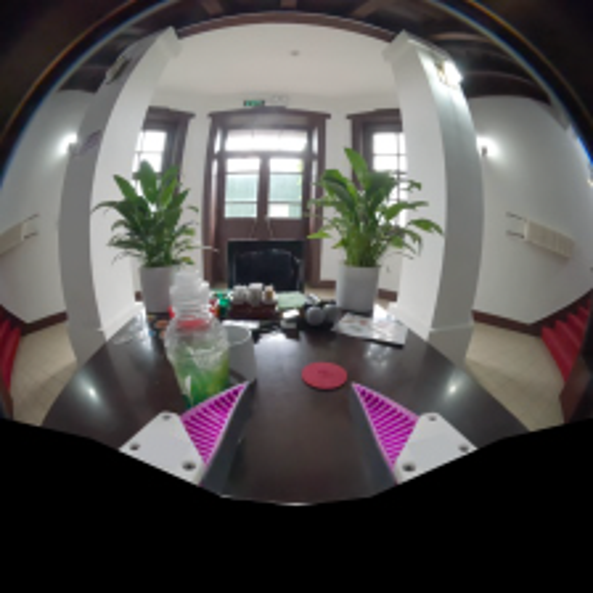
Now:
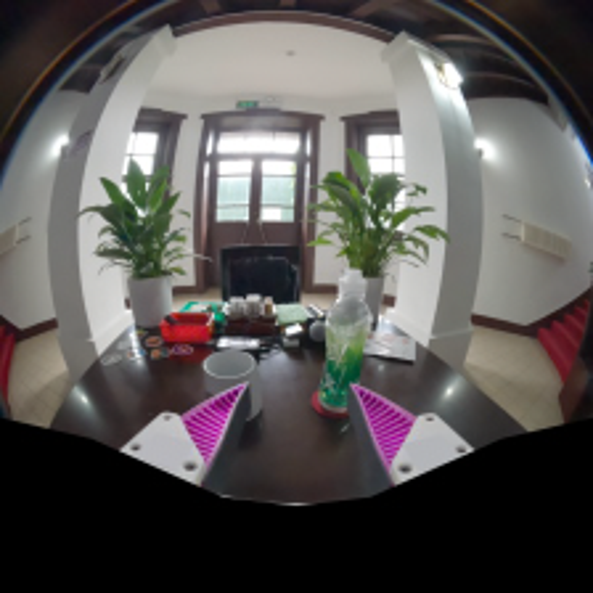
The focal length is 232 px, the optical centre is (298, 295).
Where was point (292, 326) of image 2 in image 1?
[290, 311]
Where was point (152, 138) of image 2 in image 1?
[160, 137]
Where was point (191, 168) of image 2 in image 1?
[200, 165]
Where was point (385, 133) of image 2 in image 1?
[390, 131]
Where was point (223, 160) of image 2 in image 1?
[231, 157]
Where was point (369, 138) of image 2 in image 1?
[375, 136]
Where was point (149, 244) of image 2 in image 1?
[160, 236]
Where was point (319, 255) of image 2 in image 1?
[326, 252]
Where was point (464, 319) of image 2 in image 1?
[465, 314]
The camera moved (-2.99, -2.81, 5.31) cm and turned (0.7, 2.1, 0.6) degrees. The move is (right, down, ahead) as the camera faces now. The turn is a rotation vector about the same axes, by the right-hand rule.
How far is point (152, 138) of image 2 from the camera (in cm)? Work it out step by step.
Same point in image 1: (160, 137)
Lens distortion: too large to triangulate
Depth ~ 246.2 cm
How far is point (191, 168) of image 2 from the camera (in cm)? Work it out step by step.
Same point in image 1: (200, 165)
Lens distortion: too large to triangulate
Depth ~ 288.1 cm
